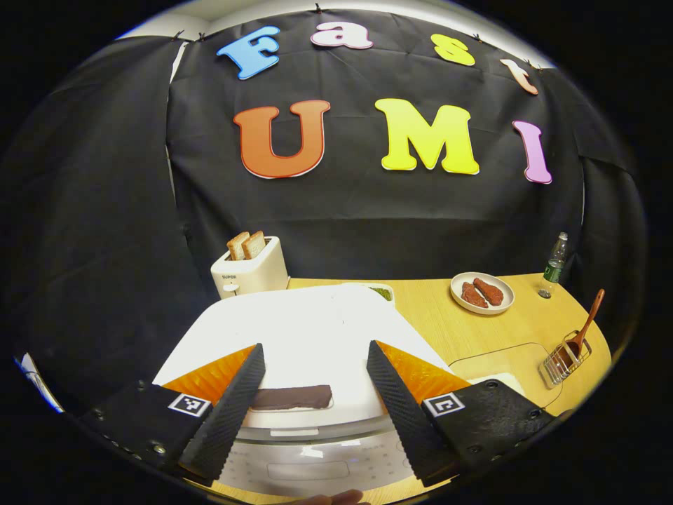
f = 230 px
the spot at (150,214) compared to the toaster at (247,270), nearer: toaster at (247,270)
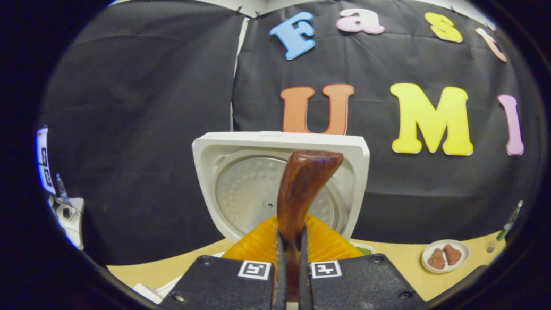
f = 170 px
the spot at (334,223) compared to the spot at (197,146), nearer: spot at (334,223)
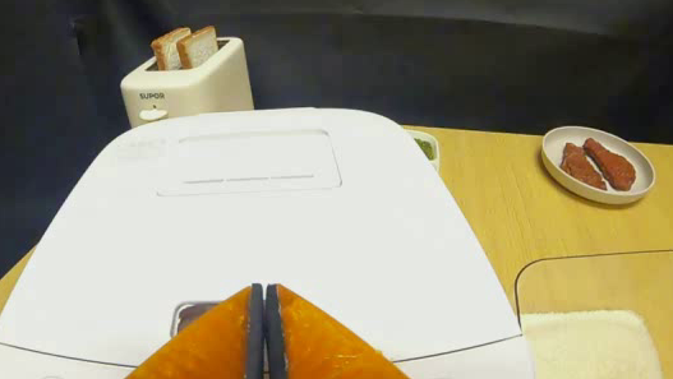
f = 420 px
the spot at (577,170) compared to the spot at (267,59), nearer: spot at (577,170)
